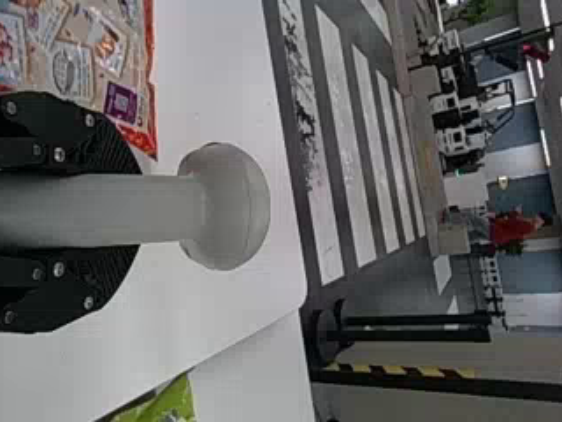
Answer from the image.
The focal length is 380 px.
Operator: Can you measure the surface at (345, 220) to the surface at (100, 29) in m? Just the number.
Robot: 2.84
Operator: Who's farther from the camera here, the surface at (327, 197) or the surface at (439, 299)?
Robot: surface at (439, 299)
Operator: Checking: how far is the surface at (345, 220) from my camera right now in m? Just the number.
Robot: 3.04
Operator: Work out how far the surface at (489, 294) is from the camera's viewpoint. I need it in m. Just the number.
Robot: 12.98
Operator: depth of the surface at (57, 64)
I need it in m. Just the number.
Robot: 0.25
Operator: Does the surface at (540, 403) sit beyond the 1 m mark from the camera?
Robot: Yes
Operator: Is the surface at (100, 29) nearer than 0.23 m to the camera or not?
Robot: No
